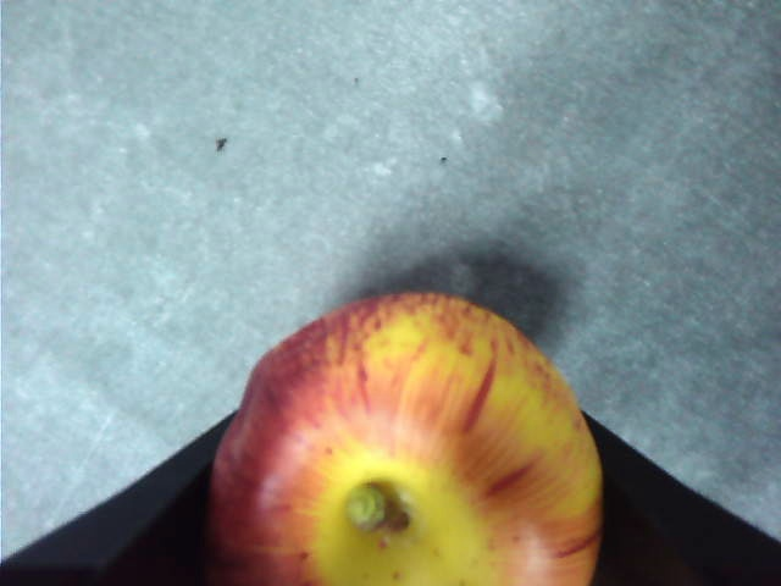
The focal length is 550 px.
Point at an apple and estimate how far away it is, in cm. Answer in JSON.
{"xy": [403, 451], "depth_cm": 7.7}
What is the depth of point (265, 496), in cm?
7.7
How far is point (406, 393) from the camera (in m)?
0.08
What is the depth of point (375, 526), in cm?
7.7
